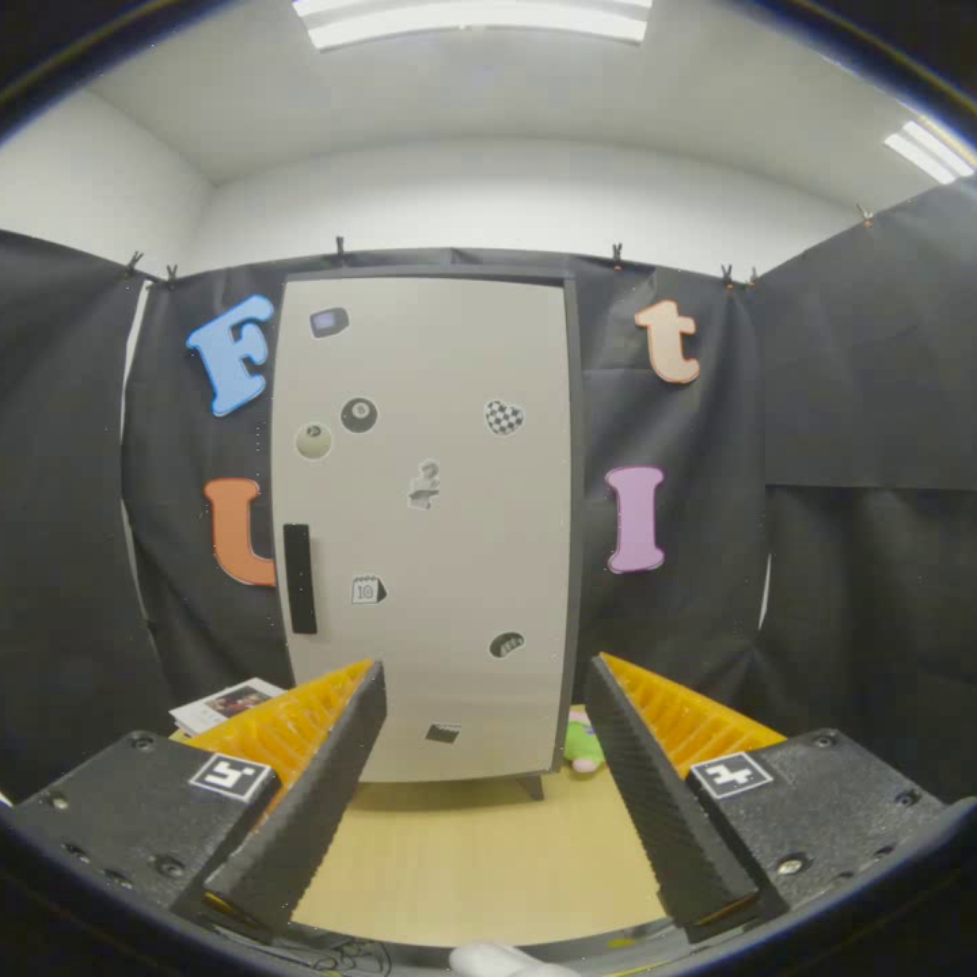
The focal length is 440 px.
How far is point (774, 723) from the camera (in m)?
0.874
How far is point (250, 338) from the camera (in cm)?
101.7
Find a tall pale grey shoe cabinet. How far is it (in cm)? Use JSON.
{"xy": [428, 529], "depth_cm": 51.9}
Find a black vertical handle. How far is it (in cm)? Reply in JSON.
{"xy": [299, 578], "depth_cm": 49.5}
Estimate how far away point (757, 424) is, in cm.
104.6
